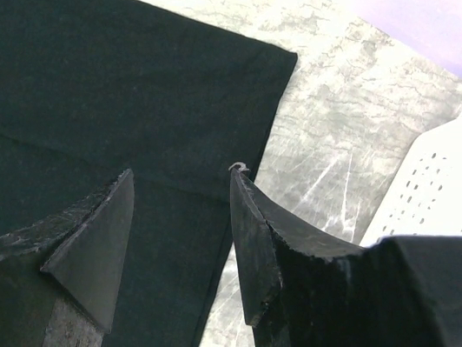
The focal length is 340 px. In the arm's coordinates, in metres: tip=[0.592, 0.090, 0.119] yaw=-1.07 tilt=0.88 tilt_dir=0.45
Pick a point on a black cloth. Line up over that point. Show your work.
Black cloth: pixel (30, 56)
Where the gripper would land: (177, 162)
Error right in the image ≈ -0.104 m
Error up in the image ≈ 0.075 m
Image right, in the arm's axes = (cos(yaw), sin(yaw)) = (cos(-1.07), sin(-1.07)) = (0.480, -0.877)
Image up, in the arm's axes = (-sin(yaw), cos(yaw)) = (0.877, 0.480)
Move = error right × image right + error up × image up = -0.104 × (0.480, -0.877) + 0.075 × (0.877, 0.480) = (0.016, 0.127) m
Target = tip + move = (0.592, 0.090) + (0.016, 0.127) = (0.608, 0.217) m
Length of the move = √(0.016² + 0.127²) = 0.128 m
Lined up before moving (within 0.02 m)? 0.128 ≥ 0.02, so no
